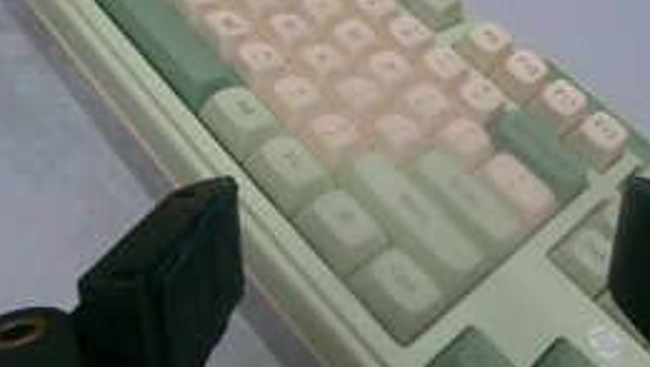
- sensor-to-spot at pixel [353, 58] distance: 7.7 inches.
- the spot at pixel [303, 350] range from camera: 6.0 inches.
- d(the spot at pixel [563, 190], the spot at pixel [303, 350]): 3.8 inches.
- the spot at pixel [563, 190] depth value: 6.7 inches.
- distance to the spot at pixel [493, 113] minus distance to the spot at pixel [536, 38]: -4.2 inches.
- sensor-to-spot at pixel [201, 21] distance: 7.5 inches.
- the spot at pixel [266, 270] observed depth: 6.0 inches.
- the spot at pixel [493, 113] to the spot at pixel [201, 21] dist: 4.2 inches.
